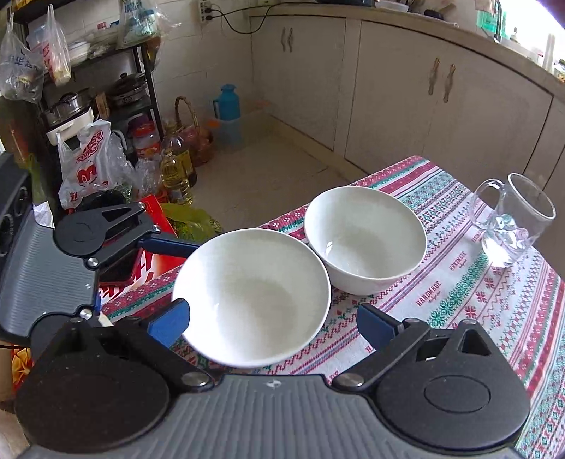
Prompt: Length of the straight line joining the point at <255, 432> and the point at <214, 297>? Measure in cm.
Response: 14.4 centimeters.

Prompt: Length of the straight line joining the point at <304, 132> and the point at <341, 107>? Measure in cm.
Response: 33.4 centimeters.

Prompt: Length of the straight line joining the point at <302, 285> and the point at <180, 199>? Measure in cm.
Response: 101.6 centimeters.

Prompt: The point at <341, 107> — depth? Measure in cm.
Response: 105.3 centimeters.

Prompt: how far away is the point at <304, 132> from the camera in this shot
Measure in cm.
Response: 135.9 centimeters.

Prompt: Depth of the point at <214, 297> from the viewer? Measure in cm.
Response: 17.8 centimeters.

